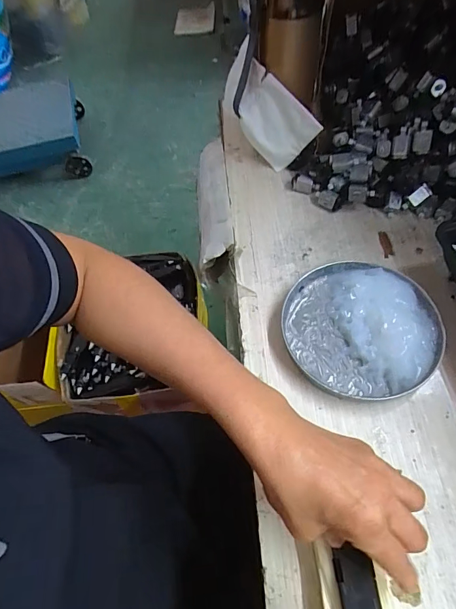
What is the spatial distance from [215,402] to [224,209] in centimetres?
29.2

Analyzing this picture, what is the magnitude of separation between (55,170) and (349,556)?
70.63 inches

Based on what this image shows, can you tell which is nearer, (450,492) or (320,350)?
(450,492)

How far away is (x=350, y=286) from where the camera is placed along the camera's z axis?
15.21 inches

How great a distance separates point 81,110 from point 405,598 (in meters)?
2.130

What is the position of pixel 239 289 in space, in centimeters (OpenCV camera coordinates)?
(1.3, -1.6, 41.1)

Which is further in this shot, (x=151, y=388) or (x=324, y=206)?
(x=151, y=388)

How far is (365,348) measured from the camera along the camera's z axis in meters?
0.354

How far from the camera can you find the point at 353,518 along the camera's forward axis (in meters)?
0.205

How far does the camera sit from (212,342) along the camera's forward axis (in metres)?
0.277

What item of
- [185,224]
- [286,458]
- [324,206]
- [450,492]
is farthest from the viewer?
[185,224]

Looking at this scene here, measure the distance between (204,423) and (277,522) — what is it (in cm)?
16.5

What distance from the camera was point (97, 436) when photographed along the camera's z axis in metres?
0.419

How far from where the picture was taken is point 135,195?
155.0 cm

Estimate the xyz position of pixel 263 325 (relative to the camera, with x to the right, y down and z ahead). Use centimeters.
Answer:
(3.6, 2.2, 38.9)

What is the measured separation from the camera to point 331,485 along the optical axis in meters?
0.213

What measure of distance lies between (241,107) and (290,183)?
10.4 centimetres

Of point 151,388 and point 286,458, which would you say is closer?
point 286,458

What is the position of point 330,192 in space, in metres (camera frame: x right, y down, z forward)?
(0.121, -0.130, 0.457)

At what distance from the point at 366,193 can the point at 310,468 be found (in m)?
0.326

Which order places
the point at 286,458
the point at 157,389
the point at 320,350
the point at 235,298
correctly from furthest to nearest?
the point at 157,389 > the point at 235,298 > the point at 320,350 > the point at 286,458

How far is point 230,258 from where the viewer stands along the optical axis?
437 millimetres

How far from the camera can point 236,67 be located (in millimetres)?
455
